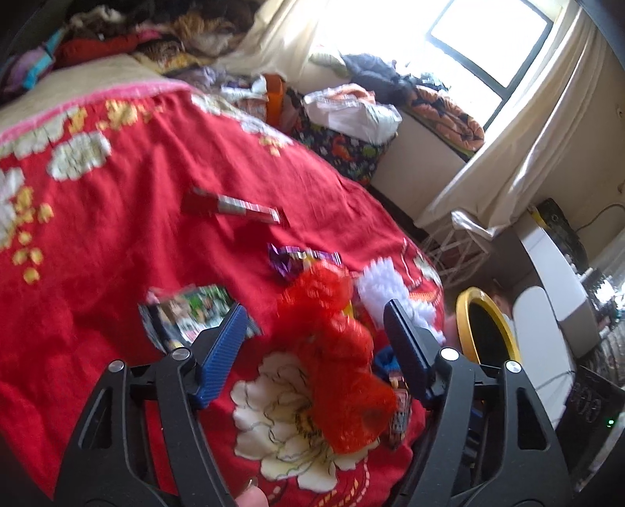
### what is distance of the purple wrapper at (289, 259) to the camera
Estimated at 22.2 cm.

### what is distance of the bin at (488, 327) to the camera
Estimated at 41.1 cm.

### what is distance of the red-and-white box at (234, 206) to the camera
Estimated at 21.2 cm.

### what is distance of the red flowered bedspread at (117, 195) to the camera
Estimated at 18.4 cm.

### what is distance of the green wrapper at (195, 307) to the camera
Estimated at 14.4 cm.

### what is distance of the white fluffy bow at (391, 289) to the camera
Estimated at 19.3 cm.

